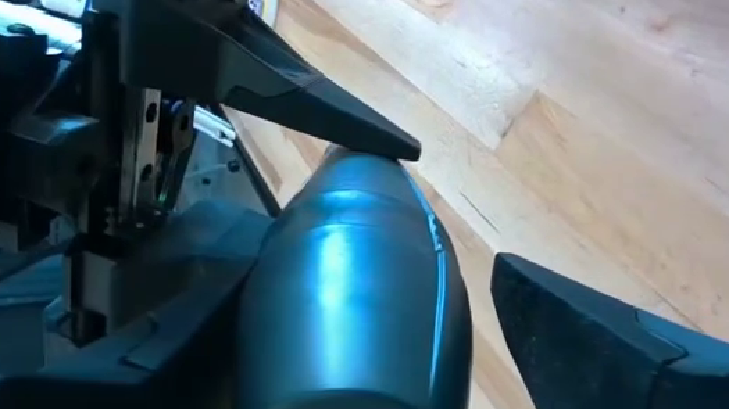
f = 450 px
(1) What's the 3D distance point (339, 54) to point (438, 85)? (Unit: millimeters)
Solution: Best guess: 124 mm.
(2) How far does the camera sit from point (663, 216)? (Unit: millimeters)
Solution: It's roughly 216 mm from the lens.
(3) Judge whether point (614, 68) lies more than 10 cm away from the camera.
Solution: Yes
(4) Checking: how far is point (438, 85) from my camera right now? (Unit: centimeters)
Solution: Maybe 31.9 cm.
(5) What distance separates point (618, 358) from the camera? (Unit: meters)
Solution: It's 0.068 m away.
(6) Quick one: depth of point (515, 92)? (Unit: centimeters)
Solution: 27.4 cm.
